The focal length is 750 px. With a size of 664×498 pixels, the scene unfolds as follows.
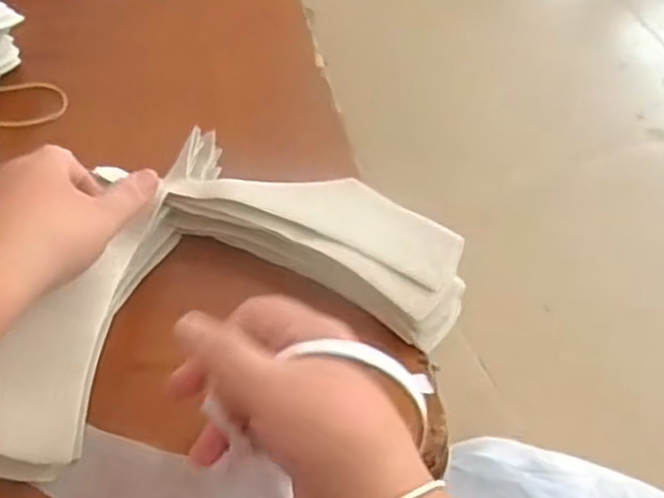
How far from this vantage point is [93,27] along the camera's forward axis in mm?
584

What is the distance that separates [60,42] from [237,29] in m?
0.14

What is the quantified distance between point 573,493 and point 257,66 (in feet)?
1.45

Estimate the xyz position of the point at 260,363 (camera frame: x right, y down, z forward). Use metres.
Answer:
(-0.030, 0.048, 0.311)

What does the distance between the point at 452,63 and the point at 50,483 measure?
128.4 cm

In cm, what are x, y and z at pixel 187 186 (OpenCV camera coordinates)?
(-8.9, -3.9, 44.9)

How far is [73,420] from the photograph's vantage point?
1.232 feet

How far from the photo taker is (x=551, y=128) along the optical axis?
4.110 ft

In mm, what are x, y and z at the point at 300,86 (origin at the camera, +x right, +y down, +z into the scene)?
(-24, -121, 556)

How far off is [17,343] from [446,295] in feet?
0.80

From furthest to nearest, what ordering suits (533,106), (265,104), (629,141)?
(533,106) → (629,141) → (265,104)

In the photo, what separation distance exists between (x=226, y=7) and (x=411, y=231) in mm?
269

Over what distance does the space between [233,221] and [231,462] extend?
0.538 feet

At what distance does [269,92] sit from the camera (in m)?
0.55

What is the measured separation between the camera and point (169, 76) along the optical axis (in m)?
0.56

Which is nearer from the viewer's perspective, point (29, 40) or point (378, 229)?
point (378, 229)

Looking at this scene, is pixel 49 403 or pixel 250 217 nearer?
pixel 49 403

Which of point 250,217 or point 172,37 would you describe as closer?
point 250,217

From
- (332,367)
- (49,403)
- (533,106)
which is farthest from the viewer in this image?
(533,106)

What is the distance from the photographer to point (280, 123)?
0.54 metres

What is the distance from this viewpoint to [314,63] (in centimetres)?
57.0

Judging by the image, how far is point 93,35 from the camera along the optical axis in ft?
1.90

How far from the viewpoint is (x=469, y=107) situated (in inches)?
51.80
